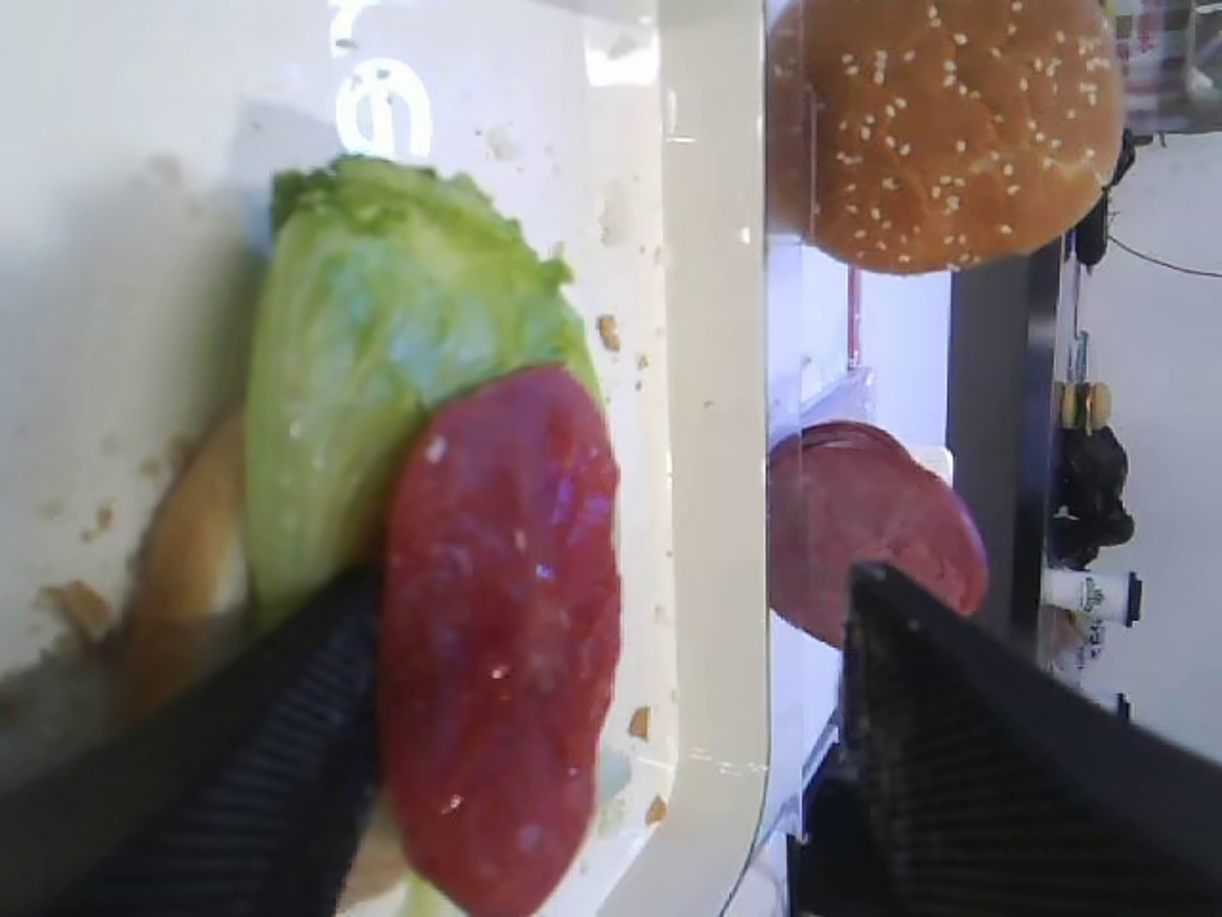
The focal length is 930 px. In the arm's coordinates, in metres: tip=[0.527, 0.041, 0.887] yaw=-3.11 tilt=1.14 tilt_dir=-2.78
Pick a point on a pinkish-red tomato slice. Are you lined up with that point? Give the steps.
Pinkish-red tomato slice: at (506, 633)
Spot straight below the gripper: (538, 618)
Offset right in the picture ≈ -0.006 m
Offset up in the picture ≈ -0.001 m
Picture right, in the arm's axes = (cos(yaw), sin(yaw)) = (cos(-3.11), sin(-3.11)) = (-1.000, -0.032)
Picture up, in the arm's axes = (-sin(yaw), cos(yaw)) = (0.032, -1.000)
Move = offset right × picture right + offset up × picture up = -0.006 × (-1.000, -0.032) + (-0.001) × (0.032, -1.000) = (0.006, 0.001) m
New position = tip + move = (0.527, 0.041) + (0.006, 0.001) = (0.533, 0.042) m
Distance to move = √(0.006² + 0.001²) = 0.006 m
Lined up (within 0.02 m)? 0.006 < 0.02, so yes
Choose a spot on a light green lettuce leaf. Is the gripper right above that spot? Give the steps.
Light green lettuce leaf: at (384, 365)
Spot straight below the gripper: (538, 618)
Offset right in the picture ≈ -0.017 m
Offset up in the picture ≈ 0.035 m
Picture right, in the arm's axes = (cos(yaw), sin(yaw)) = (cos(-3.11), sin(-3.11)) = (-1.000, -0.032)
Picture up, in the arm's axes = (-sin(yaw), cos(yaw)) = (0.032, -1.000)
Move = offset right × picture right + offset up × picture up = -0.017 × (-1.000, -0.032) + 0.035 × (0.032, -1.000) = (0.018, -0.034) m
New position = tip + move = (0.527, 0.041) + (0.018, -0.034) = (0.545, 0.007) m
Distance to move = √(0.018² + (-0.034)²) = 0.038 m
Lined up (within 0.02 m)? 0.038 ≥ 0.02, so no
